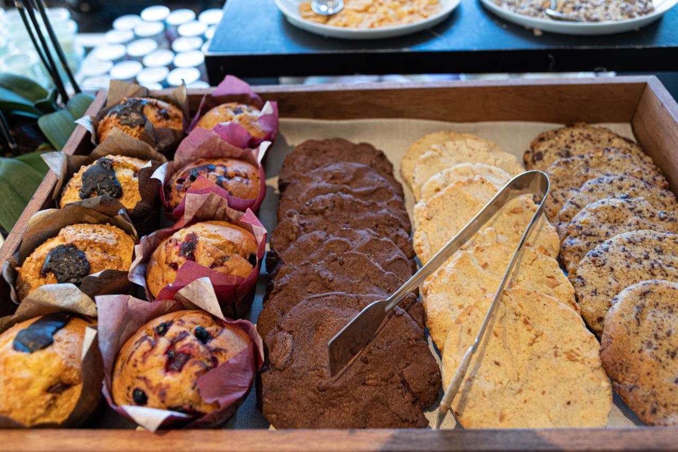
Question: What's the distance from my viewpoint to the pale cookie at (527, 366)? Roughly is fine.
Answer: Approximately 17 inches

Question: Depth estimate for the muffin at (174, 361), please. Roughly is fine.
Answer: Approximately 15 inches

Question: For this image, determine the depth of the spot at pixel (367, 320). Roughly is fine.
Answer: Approximately 17 inches

Question: Which of these two is further from the camera: the spot at pixel (8, 209), the chocolate chunk at (40, 333)?
Answer: The spot at pixel (8, 209)

Question: Could you estimate how far the large chocolate cookie at (360, 384) is from the camera? Roughly is fine.
Answer: Approximately 17 inches

